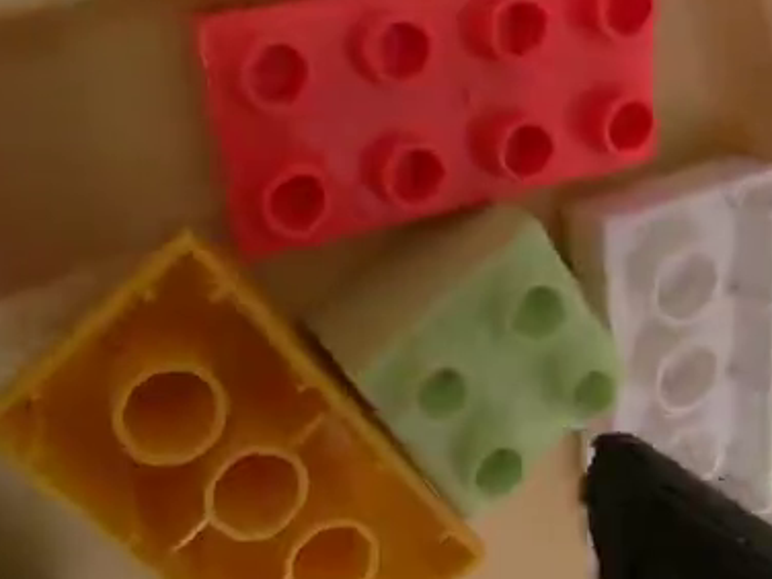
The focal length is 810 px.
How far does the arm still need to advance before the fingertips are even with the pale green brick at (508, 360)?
~1.8 centimeters.
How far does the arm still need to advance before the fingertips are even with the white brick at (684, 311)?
~3.4 centimeters.
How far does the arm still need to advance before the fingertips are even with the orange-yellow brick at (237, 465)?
~0.6 centimeters.
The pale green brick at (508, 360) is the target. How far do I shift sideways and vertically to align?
Right 3.1 centimeters / up 0.4 centimeters.
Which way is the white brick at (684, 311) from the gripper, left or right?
Right.
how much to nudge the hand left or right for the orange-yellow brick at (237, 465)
Left 0.5 centimeters.
